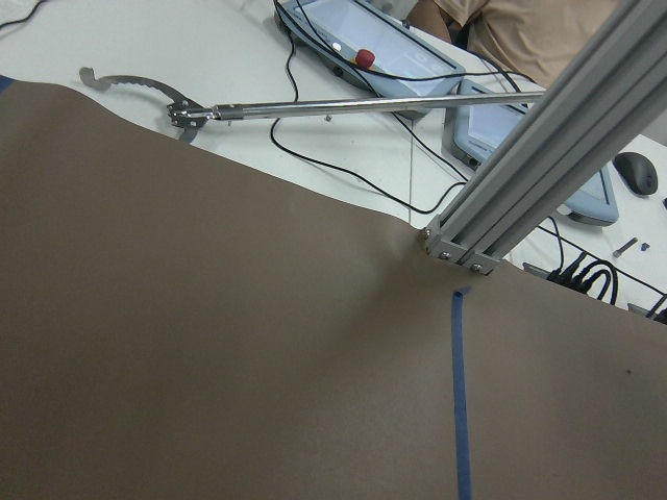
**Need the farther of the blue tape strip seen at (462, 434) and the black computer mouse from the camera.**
That's the black computer mouse.

